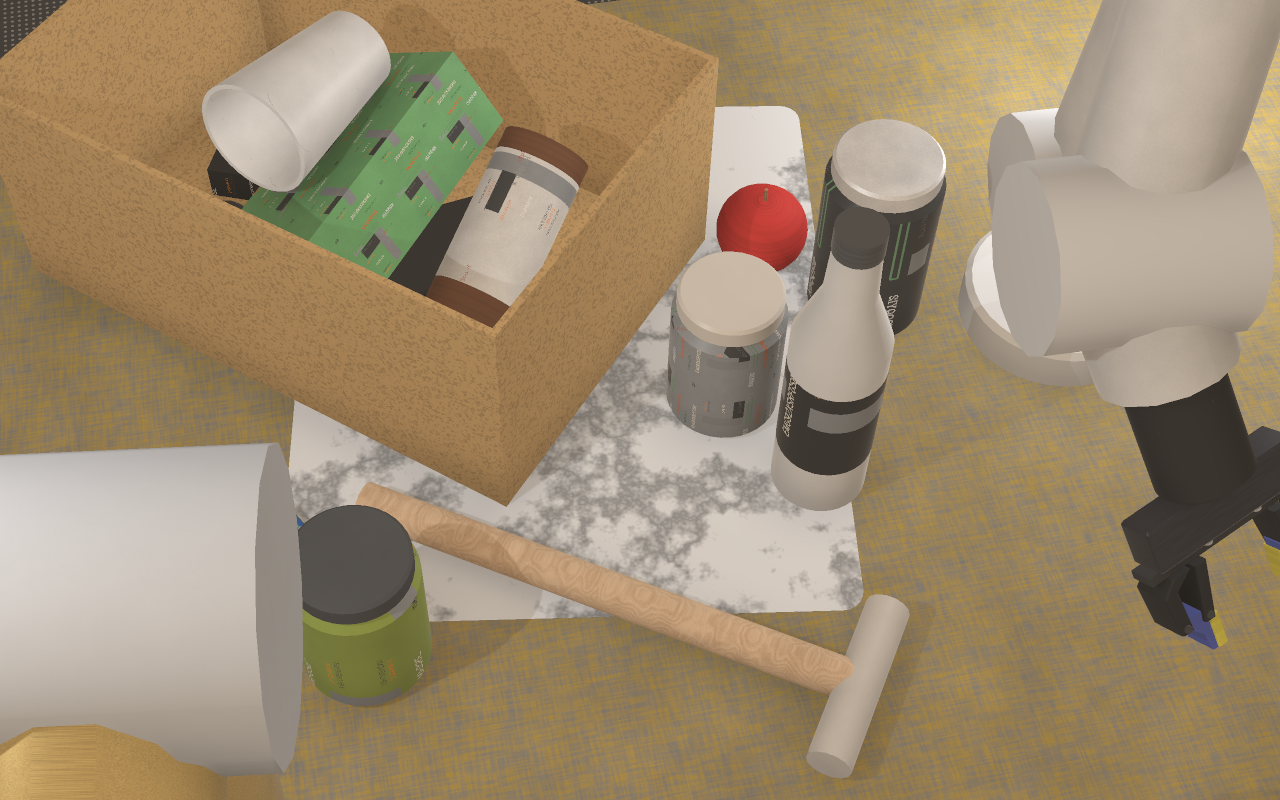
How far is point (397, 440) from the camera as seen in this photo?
113.1 cm

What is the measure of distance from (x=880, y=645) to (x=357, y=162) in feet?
1.43

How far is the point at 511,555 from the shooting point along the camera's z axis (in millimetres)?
1070

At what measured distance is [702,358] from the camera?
1.09m

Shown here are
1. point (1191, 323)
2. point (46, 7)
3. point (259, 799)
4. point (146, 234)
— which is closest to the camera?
point (259, 799)

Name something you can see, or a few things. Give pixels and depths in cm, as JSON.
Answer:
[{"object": "bottle", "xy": [836, 371], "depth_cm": 101.0}, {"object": "jar", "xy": [362, 606], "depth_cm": 95.1}]

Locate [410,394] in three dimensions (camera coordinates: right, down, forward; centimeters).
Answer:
(-13.8, -0.3, 107.9)

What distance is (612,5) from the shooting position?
1.40 metres

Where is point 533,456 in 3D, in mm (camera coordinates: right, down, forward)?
(-67, 36, 1125)

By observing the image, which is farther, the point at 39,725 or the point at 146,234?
the point at 146,234

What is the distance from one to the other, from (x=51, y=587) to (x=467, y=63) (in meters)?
0.80

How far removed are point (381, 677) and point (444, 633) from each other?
0.221ft

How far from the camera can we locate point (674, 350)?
111.1 cm

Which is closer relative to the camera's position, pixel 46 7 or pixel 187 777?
pixel 187 777

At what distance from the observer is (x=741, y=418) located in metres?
1.13

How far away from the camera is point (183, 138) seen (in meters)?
1.30

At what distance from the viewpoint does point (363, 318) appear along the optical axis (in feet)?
3.42

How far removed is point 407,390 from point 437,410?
0.02m
